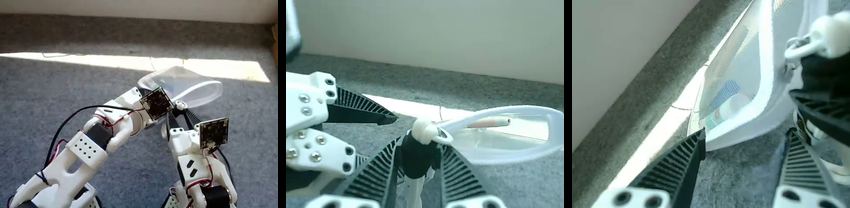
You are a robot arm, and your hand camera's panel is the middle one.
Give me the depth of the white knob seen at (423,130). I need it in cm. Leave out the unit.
10.9
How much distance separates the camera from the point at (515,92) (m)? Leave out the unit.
0.444
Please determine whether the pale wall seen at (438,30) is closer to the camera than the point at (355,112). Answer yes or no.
No
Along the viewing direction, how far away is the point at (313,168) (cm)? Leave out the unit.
10.6
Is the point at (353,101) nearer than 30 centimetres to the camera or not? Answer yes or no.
Yes
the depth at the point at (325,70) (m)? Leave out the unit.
0.528
